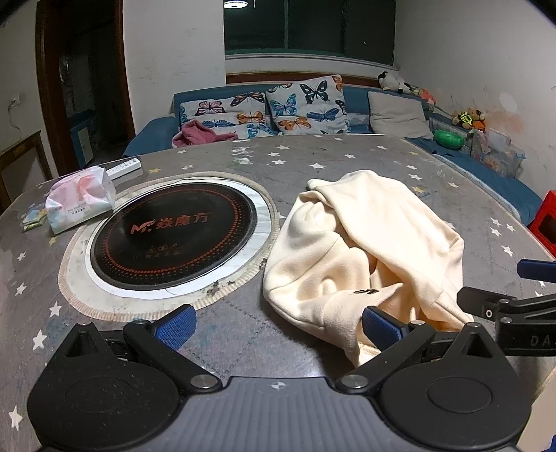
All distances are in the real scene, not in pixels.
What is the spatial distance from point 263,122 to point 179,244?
64.53 inches

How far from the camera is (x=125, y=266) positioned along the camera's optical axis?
262mm

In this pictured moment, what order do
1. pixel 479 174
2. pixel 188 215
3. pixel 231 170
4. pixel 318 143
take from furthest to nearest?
pixel 479 174 > pixel 318 143 > pixel 231 170 > pixel 188 215

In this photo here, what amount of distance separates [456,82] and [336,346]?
9.013 ft

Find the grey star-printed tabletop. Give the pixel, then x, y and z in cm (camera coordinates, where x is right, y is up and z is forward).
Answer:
[243, 333], at (-2.9, -7.1, 19.8)

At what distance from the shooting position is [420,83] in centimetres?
213.2

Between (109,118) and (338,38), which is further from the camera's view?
(109,118)

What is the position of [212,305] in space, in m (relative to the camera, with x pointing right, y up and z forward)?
(-0.059, -0.054, 0.220)

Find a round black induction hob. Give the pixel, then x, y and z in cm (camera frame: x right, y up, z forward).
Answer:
(172, 235), at (-13.5, 1.2, 30.6)

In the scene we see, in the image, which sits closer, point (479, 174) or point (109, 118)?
point (479, 174)

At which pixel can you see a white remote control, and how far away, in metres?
[123,167], 0.456 metres

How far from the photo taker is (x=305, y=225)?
0.820ft

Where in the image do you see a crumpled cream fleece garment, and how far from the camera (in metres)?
(365, 250), 0.224 metres

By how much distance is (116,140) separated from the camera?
285.0 centimetres

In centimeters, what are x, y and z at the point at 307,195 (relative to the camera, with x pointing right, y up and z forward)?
(3.5, 6.2, 32.2)

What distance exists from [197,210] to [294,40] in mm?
2754

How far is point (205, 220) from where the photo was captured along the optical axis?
330 mm

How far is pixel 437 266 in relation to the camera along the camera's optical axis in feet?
0.717

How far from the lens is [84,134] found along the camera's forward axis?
2304 mm

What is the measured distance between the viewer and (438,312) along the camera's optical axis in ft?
0.484

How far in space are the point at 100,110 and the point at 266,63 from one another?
2.417 metres
